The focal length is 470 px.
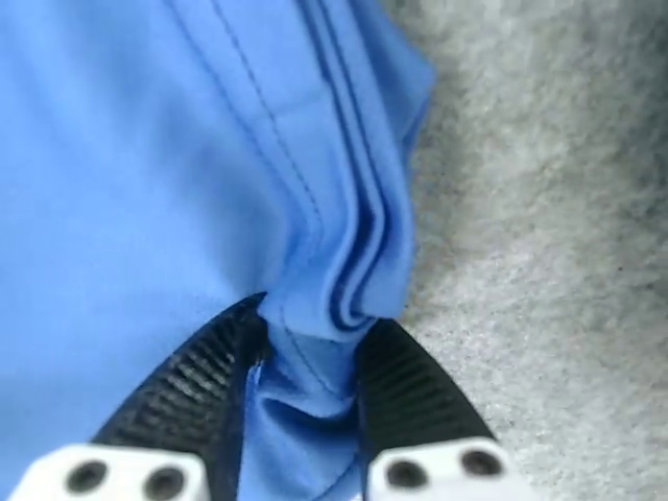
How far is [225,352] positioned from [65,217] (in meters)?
0.060

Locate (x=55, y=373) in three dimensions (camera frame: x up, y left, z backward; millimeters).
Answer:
(-38, 82, -143)

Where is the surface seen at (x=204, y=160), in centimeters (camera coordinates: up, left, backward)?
(2.0, 3.0, -11.3)

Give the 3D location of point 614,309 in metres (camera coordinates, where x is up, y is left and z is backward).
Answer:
(-0.016, -0.071, -0.118)

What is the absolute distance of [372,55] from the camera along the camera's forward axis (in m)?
0.089

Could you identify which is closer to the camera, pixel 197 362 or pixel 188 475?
pixel 188 475

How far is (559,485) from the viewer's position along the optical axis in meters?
0.162

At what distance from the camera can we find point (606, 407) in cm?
13.9

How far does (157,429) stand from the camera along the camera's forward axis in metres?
0.084

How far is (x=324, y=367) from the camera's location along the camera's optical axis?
11.5cm

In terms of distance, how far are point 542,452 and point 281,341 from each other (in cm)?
9.6

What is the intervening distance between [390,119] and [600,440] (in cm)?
12.5

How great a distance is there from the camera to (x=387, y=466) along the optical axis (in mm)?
76

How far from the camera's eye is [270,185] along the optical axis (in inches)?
4.42

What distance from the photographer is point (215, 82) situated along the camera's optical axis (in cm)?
10.2

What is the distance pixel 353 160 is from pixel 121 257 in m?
0.071

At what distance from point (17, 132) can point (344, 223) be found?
83 mm

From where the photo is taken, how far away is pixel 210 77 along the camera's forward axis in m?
0.101

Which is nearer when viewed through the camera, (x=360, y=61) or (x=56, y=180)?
(x=360, y=61)

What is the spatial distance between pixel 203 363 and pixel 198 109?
0.056 meters

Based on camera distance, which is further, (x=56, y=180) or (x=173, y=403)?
(x=56, y=180)
